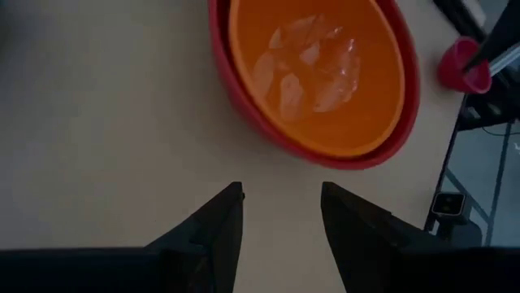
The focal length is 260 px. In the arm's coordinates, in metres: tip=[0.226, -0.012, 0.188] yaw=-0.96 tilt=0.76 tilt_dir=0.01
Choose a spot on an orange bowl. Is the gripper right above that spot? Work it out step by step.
Orange bowl: pixel (317, 74)
Going straight down, the gripper lands at: (183, 209)
Offset right in the picture ≈ 0.128 m
Offset up in the picture ≈ 0.157 m
Picture right, in the arm's axes = (cos(yaw), sin(yaw)) = (cos(-0.96), sin(-0.96)) = (0.574, -0.819)
Picture up, in the arm's axes = (-sin(yaw), cos(yaw)) = (0.819, 0.574)
Move = offset right × picture right + offset up × picture up = 0.128 × (0.574, -0.819) + 0.157 × (0.819, 0.574) = (0.202, -0.015) m
Target = tip + move = (0.226, -0.012) + (0.202, -0.015) = (0.428, -0.027) m
Distance to move = √(0.202² + (-0.015)²) = 0.203 m
Lined up (within 0.02 m)? 0.203 ≥ 0.02, so no
